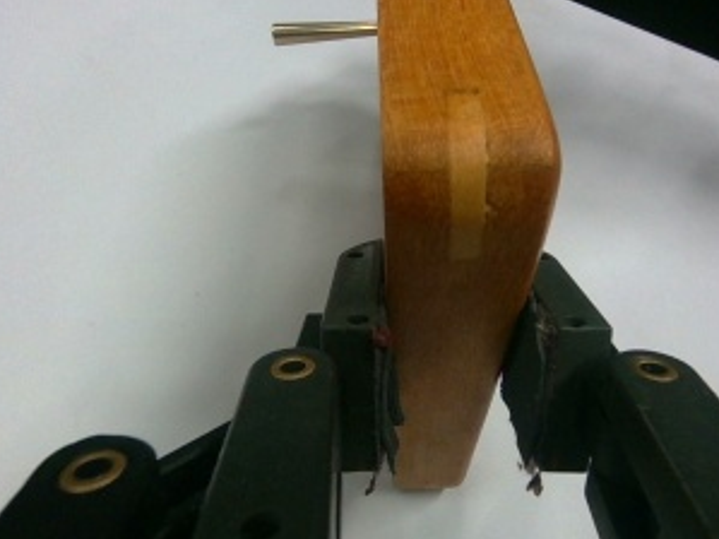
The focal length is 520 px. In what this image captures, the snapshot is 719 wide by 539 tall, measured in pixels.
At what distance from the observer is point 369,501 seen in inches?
5.84

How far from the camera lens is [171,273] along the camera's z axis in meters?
0.192

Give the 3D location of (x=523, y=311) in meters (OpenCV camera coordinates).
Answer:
(0.027, 0.007, 0.084)

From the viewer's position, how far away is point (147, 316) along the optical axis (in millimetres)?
180

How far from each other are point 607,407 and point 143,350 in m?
0.145

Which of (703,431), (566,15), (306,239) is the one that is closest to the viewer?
(703,431)

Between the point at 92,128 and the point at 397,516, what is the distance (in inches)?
7.98

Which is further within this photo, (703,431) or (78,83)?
(78,83)

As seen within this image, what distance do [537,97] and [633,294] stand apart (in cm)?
16.6

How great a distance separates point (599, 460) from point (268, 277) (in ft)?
0.461

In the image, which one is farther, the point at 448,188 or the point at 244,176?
the point at 244,176

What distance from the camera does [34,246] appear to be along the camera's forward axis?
193mm

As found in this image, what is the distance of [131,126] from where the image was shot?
238mm

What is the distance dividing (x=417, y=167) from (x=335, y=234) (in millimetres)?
147

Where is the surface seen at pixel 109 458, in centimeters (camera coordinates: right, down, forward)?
(-2.9, 2.2, 6.2)

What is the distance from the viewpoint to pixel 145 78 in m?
0.261

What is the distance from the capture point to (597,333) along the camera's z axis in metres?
0.075

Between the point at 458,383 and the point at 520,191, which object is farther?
the point at 458,383

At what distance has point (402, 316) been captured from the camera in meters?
0.082

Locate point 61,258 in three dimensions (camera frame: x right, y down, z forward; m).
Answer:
(-0.105, -0.004, 0.191)

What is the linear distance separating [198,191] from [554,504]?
17.4 cm

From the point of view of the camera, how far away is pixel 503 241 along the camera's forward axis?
7.0 cm

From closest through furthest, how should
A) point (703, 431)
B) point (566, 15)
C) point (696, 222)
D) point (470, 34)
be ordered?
point (703, 431) → point (470, 34) → point (696, 222) → point (566, 15)
